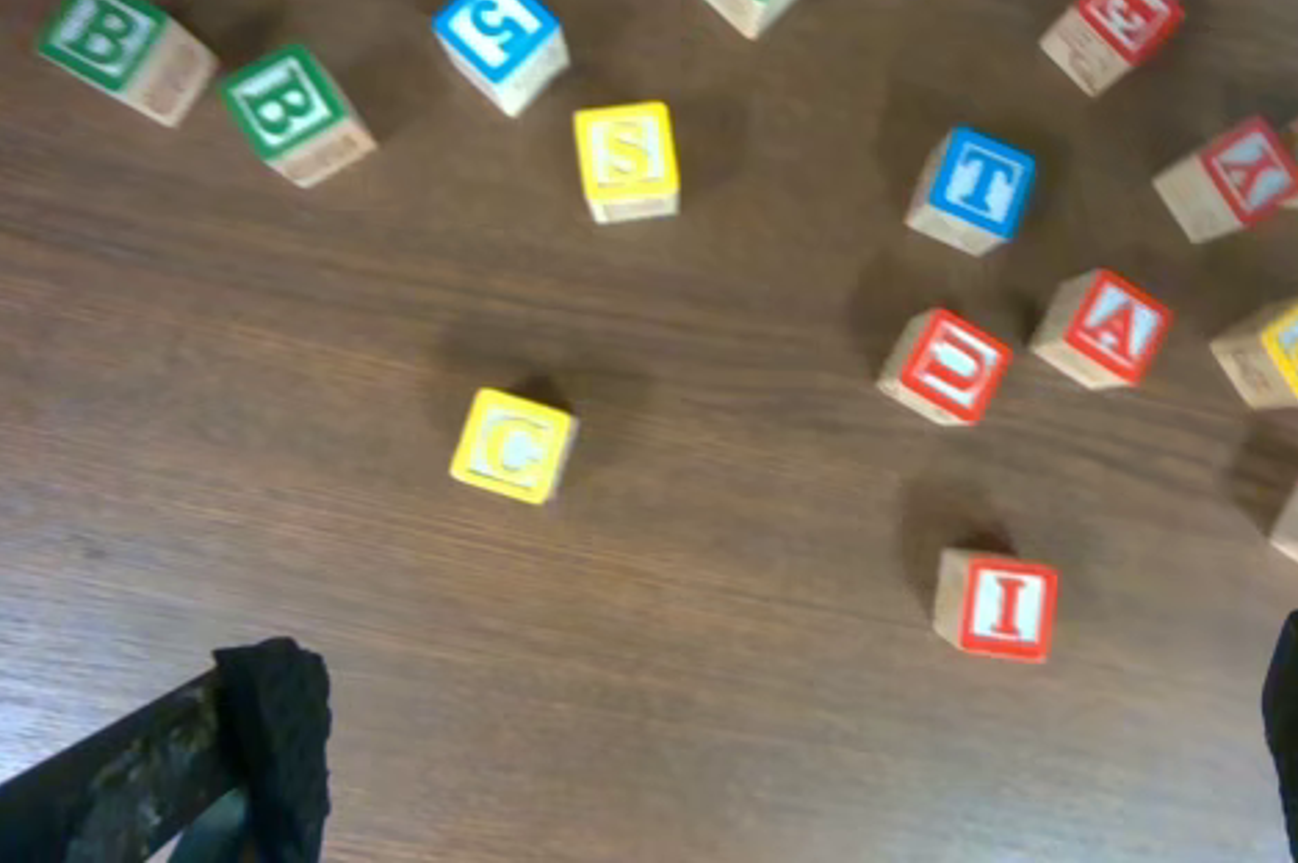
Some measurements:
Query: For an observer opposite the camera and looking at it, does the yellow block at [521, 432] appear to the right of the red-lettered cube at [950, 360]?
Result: Yes.
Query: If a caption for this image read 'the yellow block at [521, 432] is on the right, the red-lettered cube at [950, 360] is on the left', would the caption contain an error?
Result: Yes.
